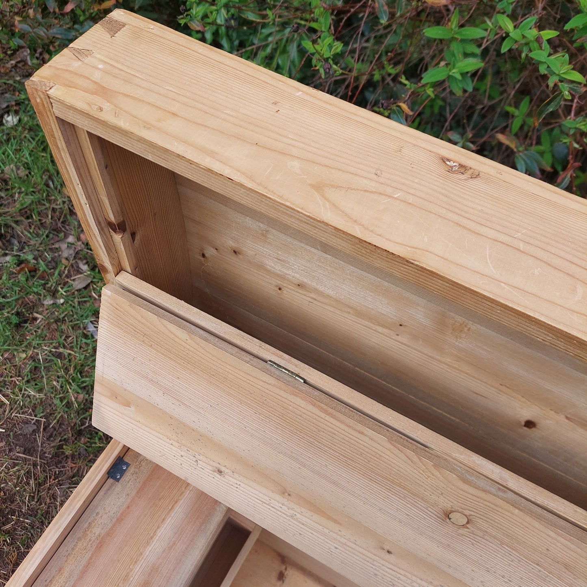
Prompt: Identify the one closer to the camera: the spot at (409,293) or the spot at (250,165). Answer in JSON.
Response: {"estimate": "spot at (250,165)"}

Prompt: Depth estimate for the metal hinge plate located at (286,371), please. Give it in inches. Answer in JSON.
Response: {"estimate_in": 30.3}

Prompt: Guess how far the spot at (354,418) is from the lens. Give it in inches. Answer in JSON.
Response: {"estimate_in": 29.3}

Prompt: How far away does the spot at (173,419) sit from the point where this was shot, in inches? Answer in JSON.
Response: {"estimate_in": 31.3}

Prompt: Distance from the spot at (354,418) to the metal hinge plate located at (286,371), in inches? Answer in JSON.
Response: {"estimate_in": 3.6}

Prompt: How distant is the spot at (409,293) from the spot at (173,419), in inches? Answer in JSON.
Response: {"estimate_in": 11.9}

